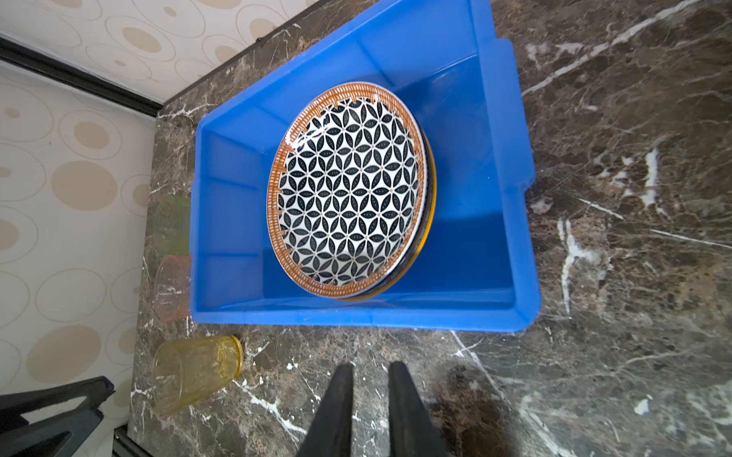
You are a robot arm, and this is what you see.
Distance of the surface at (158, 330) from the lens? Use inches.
About 22.7in.

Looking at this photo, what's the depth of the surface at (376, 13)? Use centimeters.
About 21.9cm.

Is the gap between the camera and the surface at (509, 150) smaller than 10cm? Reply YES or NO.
NO.

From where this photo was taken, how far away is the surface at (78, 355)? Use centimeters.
About 59.8cm.

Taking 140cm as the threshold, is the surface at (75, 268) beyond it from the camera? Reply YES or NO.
NO.

